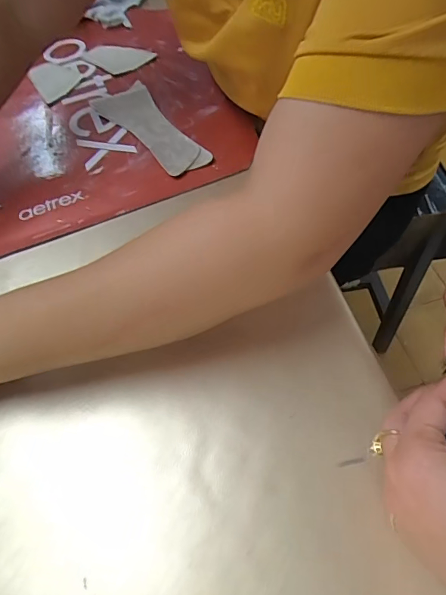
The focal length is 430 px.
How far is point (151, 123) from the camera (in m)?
0.449
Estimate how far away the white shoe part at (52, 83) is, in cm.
52.6
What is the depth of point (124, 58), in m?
0.536
